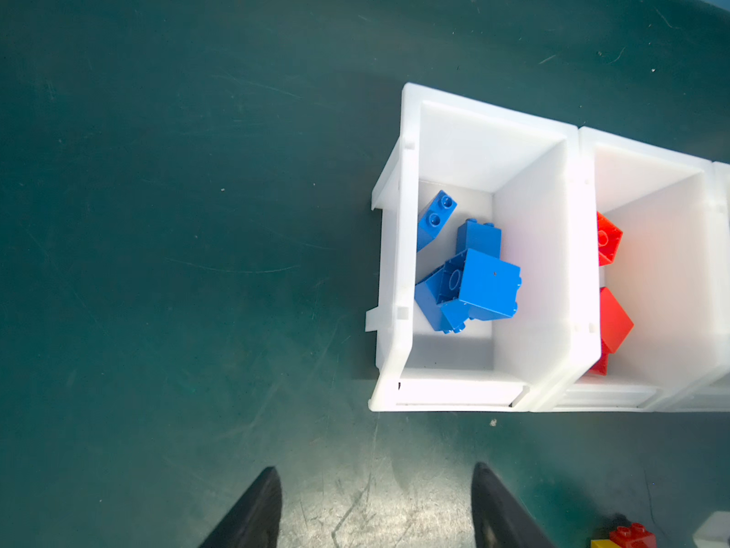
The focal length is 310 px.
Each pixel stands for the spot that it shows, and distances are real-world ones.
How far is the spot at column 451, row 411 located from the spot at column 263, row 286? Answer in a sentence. distance from the spot at column 451, row 411 to the spot at column 263, row 286 is roughly 16.9 cm
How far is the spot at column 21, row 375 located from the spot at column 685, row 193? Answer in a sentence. distance from the spot at column 21, row 375 to the spot at column 685, row 193 is roughly 46.3 cm
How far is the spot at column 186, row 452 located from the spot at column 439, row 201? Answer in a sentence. distance from the spot at column 186, row 452 to the spot at column 439, row 201 is roughly 23.0 cm
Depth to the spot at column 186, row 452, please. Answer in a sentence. The z-distance from the camera to the spot at column 186, row 452 is 19.8 cm.
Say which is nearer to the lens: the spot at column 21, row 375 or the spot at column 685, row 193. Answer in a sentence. In the comparison between the spot at column 21, row 375 and the spot at column 685, row 193, the closer to the camera is the spot at column 21, row 375.
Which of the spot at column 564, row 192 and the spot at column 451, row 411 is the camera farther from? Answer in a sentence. Of the pair the spot at column 564, row 192 and the spot at column 451, row 411, the one farther out is the spot at column 451, row 411.
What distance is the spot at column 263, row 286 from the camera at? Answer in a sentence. By my estimate, the spot at column 263, row 286 is 22.2 cm from the camera.
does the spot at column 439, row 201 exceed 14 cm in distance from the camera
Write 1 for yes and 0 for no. 1
